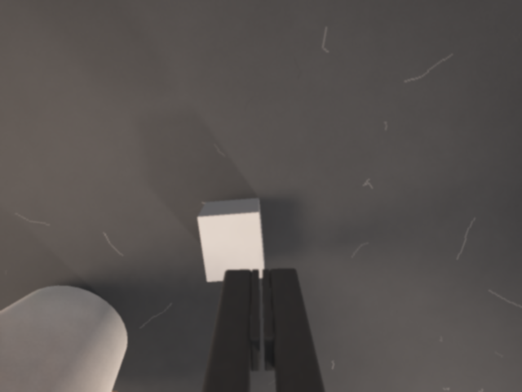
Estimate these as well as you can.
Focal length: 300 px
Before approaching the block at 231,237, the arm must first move 1.1 centimeters to the left and 1.0 centimeters up.
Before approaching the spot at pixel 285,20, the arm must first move 0.9 centimeters to the right and 8.8 centimeters up.
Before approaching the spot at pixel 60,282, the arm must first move 9.4 centimeters to the left and 2.2 centimeters down.
